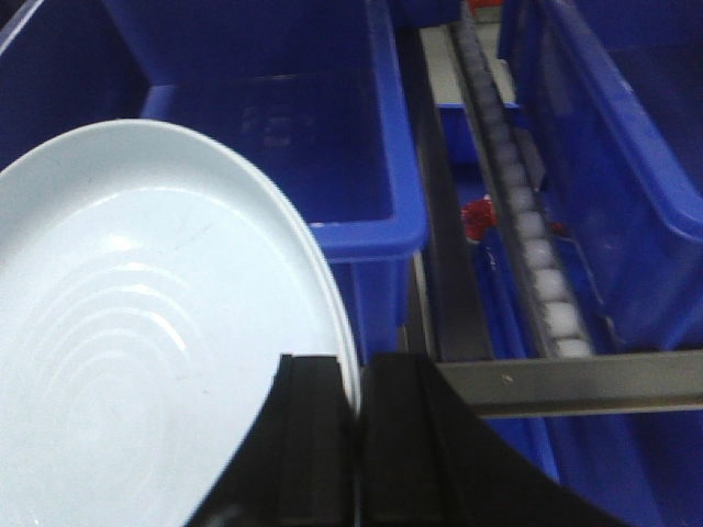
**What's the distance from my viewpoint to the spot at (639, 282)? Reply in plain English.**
Its depth is about 40.3 cm.

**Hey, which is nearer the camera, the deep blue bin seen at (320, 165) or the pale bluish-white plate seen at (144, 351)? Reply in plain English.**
Closer: the pale bluish-white plate

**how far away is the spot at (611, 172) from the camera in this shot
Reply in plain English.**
Approximately 41.5 cm.

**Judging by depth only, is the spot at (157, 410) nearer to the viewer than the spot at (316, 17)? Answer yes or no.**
Yes

